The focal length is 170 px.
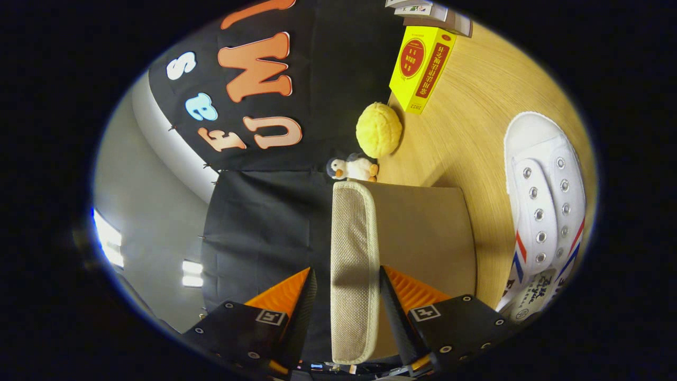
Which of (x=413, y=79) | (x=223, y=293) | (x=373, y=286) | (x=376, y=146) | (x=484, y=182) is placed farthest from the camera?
(x=223, y=293)

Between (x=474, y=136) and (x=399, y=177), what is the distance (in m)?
0.283

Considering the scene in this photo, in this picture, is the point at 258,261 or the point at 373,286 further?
the point at 258,261

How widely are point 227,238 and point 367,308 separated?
52.28 inches

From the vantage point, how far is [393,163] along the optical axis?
495 mm

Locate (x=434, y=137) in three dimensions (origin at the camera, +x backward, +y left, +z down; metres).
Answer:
(-0.265, -0.164, -0.125)

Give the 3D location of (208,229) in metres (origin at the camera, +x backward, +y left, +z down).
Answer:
(-1.085, 1.108, 0.305)

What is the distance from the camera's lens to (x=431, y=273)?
134mm

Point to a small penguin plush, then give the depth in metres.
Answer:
(353, 168), 0.662 metres

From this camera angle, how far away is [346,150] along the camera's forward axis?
3.145ft

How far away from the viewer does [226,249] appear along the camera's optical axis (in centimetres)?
102.5

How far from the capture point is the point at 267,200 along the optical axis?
3.804 ft

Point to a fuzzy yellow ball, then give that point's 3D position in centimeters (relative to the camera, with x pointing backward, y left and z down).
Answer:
(378, 129), at (-39.8, -8.8, -19.6)

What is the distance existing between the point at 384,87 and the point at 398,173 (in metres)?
0.424

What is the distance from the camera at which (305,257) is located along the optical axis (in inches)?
39.42

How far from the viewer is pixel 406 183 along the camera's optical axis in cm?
38.8

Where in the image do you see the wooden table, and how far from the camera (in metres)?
(476, 121), 0.151 metres

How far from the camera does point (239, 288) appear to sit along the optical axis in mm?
919

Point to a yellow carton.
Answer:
[420, 69]

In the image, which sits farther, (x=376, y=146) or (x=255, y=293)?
(x=255, y=293)

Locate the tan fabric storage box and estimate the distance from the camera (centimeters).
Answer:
(429, 233), 15.1 centimeters

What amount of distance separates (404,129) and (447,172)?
24.6cm
